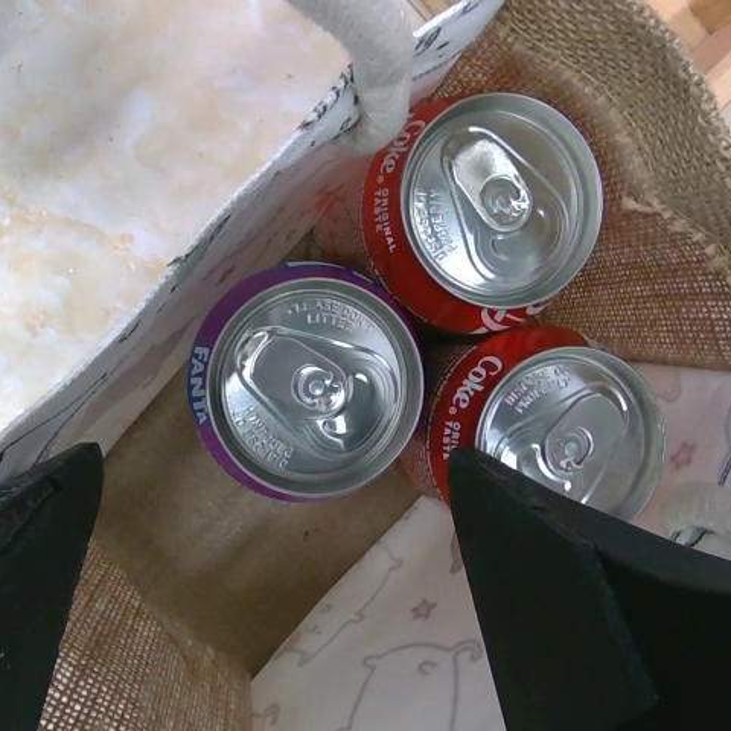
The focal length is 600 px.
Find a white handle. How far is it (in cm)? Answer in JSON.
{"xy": [373, 31], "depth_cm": 9.4}
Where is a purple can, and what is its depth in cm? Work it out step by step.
Pixel: (306, 373)
Endpoints: (268, 269), (343, 493)
Size in the image = √((343 − 268)² + (493 − 269)²) = 236 px
Real size ≈ 5.9 cm
Depth = focal length × real size ÷ size in the image = 600 × 5.9 ÷ 236 = 15.0 cm
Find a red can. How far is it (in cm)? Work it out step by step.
Pixel: (482, 212)
Endpoints: (394, 295), (567, 121)
Size in the image = √((567 − 394)² + (295 − 121)²) = 245 px
Real size ≈ 6.0 cm
Depth = focal length × real size ÷ size in the image = 600 × 6.0 ÷ 245 = 14.7 cm
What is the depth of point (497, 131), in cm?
14.7
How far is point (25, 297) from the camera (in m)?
0.25
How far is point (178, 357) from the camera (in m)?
0.24
